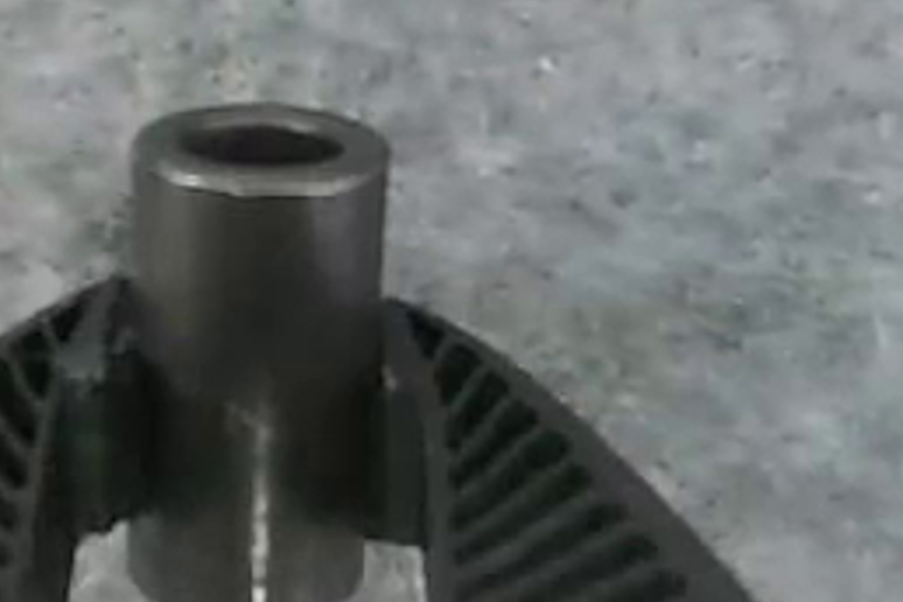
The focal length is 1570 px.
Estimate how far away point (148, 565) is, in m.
0.124
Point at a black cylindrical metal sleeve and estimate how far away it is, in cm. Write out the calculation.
Position in the image: (257, 204)
Endpoints: (148, 363), (375, 371)
Apparent span = √((375 - 148)² + (371 - 363)²) = 227 px
Actual span ≈ 1.7 cm
Depth = focal length · actual span / apparent span = 1570 · 1.7 / 227 = 11.8 cm
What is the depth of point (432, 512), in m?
0.104
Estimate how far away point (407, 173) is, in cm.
14.1
